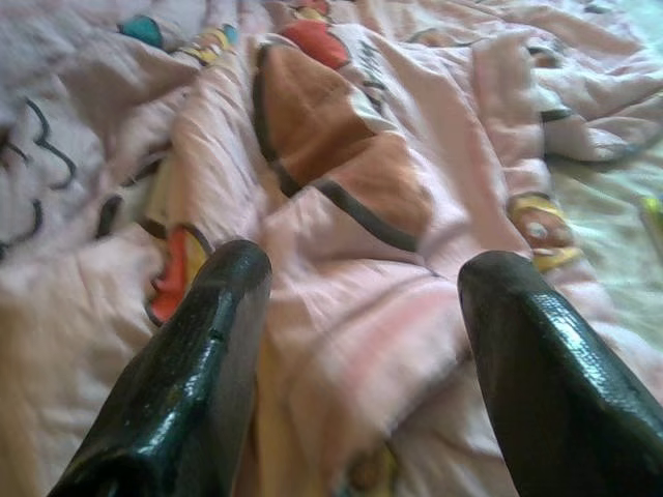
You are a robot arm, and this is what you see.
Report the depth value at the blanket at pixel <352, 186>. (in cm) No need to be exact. 24 cm
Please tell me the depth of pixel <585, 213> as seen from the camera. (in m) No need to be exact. 0.36 m
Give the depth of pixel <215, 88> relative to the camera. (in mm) 271 mm
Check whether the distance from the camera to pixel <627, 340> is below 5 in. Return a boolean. false
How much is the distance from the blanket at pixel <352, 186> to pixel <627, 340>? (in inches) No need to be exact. 7 in
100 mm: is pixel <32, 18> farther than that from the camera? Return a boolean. true
